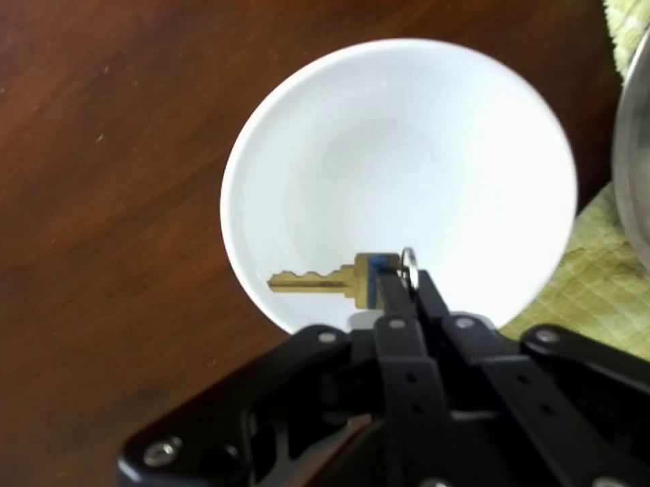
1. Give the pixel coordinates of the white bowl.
(392, 170)
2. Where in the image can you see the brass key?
(317, 281)
